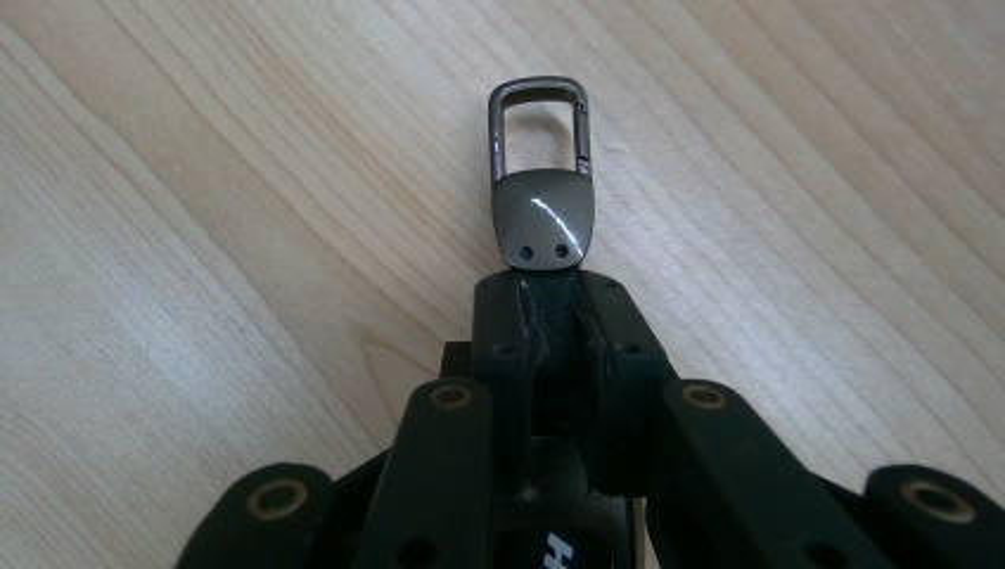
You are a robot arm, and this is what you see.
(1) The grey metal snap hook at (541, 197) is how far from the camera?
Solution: 8.5 cm
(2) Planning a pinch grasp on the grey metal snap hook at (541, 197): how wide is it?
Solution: 1.7 cm
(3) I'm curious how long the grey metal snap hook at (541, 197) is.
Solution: 3.3 cm
